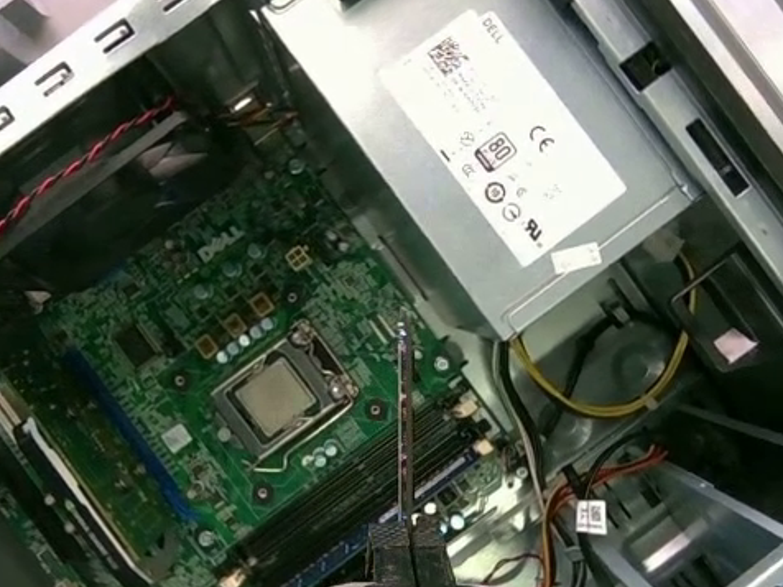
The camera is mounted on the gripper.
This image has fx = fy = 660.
Edge to edge, how wide is the processor socket at (293, 388), in cm?
=> 6.6
